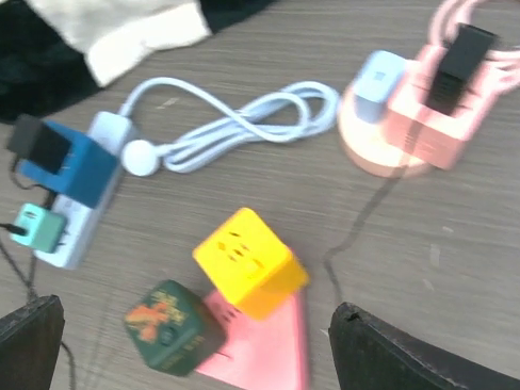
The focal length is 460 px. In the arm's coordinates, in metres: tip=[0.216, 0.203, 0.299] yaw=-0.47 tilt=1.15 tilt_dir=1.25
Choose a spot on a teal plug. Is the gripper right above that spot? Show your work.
Teal plug: pixel (44, 224)
Spot straight below the gripper: (297, 350)
Gap right in the image ≈ -0.234 m
Gap up in the image ≈ 0.125 m
Image right, in the arm's axes = (cos(yaw), sin(yaw)) = (cos(-0.47), sin(-0.47)) = (0.892, -0.453)
Image up, in the arm's axes = (-sin(yaw), cos(yaw)) = (0.453, 0.892)
Move = gap right · image right + gap up · image up = -0.234 · (0.892, -0.453) + 0.125 · (0.453, 0.892) = (-0.152, 0.218) m
New position = tip + move = (0.216, 0.203) + (-0.152, 0.218) = (0.064, 0.421) m
Length of the move = √((-0.152)² + 0.218²) = 0.266 m
Lined up (within 0.02 m)? 0.266 ≥ 0.02, so no
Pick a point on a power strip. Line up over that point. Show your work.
Power strip: pixel (113, 131)
Spot straight below the gripper: (297, 350)
Gap right in the image ≈ -0.181 m
Gap up in the image ≈ 0.232 m
Image right, in the arm's axes = (cos(yaw), sin(yaw)) = (cos(-0.47), sin(-0.47)) = (0.892, -0.453)
Image up, in the arm's axes = (-sin(yaw), cos(yaw)) = (0.453, 0.892)
Move = gap right · image right + gap up · image up = -0.181 · (0.892, -0.453) + 0.232 · (0.453, 0.892) = (-0.056, 0.289) m
New position = tip + move = (0.216, 0.203) + (-0.056, 0.289) = (0.160, 0.492) m
Length of the move = √((-0.056)² + 0.289²) = 0.294 m
Lined up before the move (within 0.02 m)? 0.294 ≥ 0.02, so no
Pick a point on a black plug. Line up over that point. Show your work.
Black plug: pixel (461, 62)
Spot straight below the gripper: (297, 350)
Gap right in the image ≈ 0.125 m
Gap up in the image ≈ 0.168 m
Image right, in the arm's axes = (cos(yaw), sin(yaw)) = (cos(-0.47), sin(-0.47)) = (0.892, -0.453)
Image up, in the arm's axes = (-sin(yaw), cos(yaw)) = (0.453, 0.892)
Move = gap right · image right + gap up · image up = 0.125 · (0.892, -0.453) + 0.168 · (0.453, 0.892) = (0.188, 0.093) m
New position = tip + move = (0.216, 0.203) + (0.188, 0.093) = (0.404, 0.296) m
Length of the move = √(0.188² + 0.093²) = 0.210 m
Lined up before the move (within 0.02 m)? 0.210 ≥ 0.02, so no
